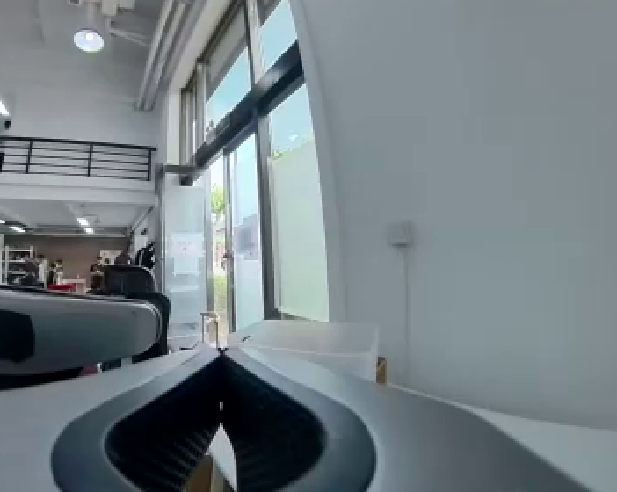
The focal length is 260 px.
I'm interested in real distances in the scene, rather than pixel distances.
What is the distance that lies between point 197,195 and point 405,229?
122.45 inches

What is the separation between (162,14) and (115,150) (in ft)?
9.81

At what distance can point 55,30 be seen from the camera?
2621 millimetres

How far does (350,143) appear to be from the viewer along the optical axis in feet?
4.03

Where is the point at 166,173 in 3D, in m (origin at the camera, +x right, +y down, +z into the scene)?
(-1.891, -0.992, 3.137)

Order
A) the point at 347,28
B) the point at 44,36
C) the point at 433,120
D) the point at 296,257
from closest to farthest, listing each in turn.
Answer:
1. the point at 433,120
2. the point at 347,28
3. the point at 296,257
4. the point at 44,36

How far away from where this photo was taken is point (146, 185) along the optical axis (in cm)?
473.1

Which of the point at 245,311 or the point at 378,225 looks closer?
the point at 378,225

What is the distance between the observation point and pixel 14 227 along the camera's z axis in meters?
4.04

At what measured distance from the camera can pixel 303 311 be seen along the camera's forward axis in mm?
2046

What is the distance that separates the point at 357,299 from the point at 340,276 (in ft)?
0.44

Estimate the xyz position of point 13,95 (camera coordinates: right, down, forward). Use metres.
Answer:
(-6.166, -3.283, 2.841)

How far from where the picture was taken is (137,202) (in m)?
4.69

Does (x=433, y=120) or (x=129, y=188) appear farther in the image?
(x=129, y=188)

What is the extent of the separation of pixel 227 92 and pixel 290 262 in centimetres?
265.5

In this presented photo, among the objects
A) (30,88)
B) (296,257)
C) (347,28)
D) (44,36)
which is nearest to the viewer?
(347,28)

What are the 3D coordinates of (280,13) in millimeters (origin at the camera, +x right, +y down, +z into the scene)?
(-126, -2355, 2154)

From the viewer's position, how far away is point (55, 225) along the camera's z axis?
469.5 centimetres

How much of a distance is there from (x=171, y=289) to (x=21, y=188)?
4.00 metres

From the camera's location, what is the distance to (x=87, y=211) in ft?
14.76

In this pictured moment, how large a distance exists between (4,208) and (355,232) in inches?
276.62

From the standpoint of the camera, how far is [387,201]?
110.8 centimetres
